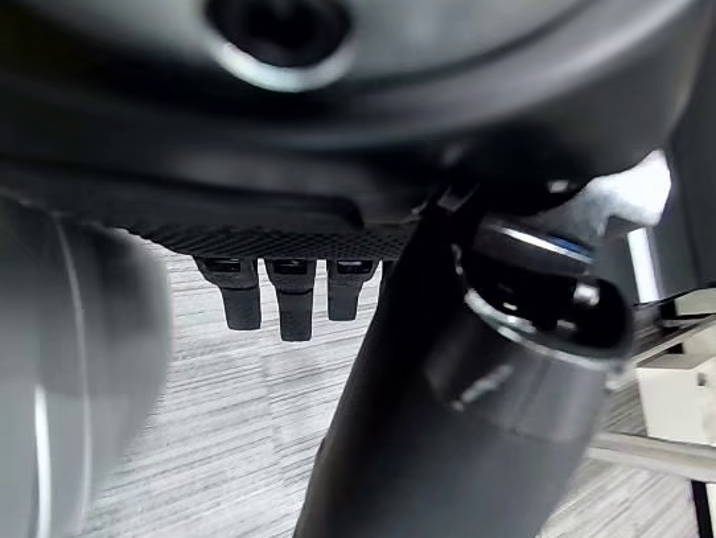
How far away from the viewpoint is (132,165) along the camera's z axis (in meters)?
0.059

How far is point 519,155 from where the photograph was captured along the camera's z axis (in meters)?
0.058

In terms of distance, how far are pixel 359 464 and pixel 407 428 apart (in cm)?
1.3

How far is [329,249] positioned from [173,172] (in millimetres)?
40

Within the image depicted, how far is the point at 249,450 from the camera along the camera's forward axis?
596 millimetres

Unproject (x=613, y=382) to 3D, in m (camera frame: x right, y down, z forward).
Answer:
(0.038, 0.017, 0.059)

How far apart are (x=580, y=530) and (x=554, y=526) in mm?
111

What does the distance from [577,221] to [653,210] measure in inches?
0.56

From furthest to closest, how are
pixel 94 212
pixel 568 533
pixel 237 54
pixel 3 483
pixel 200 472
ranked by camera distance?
pixel 568 533
pixel 200 472
pixel 3 483
pixel 94 212
pixel 237 54

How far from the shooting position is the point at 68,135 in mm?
55

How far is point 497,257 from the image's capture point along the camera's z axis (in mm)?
63

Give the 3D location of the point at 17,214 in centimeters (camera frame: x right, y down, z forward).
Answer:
(-11.2, -1.8, 13.3)

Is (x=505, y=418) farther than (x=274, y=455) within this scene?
No

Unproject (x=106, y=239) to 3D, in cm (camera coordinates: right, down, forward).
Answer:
(-9.9, -1.1, 15.9)

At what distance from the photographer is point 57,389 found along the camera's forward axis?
142 millimetres

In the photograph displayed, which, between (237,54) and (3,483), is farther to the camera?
(3,483)

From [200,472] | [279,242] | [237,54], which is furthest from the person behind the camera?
[200,472]

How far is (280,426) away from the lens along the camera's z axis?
623 mm

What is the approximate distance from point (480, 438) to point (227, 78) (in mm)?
61

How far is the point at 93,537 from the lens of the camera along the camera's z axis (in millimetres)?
488

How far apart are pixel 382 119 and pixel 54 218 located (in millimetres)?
140

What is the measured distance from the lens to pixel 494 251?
0.063 metres

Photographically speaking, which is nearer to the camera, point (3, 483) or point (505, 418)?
point (505, 418)
